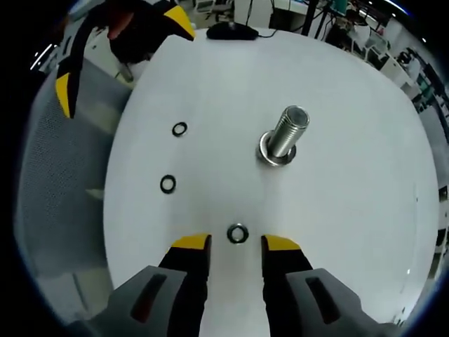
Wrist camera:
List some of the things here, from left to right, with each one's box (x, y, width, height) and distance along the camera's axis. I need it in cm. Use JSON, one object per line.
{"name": "metal ring", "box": [227, 223, 22, 21], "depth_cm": 12.8}
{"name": "metal ring", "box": [257, 131, 40, 36], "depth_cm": 13.1}
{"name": "silver metal bolt", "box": [258, 105, 51, 61], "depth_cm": 11.5}

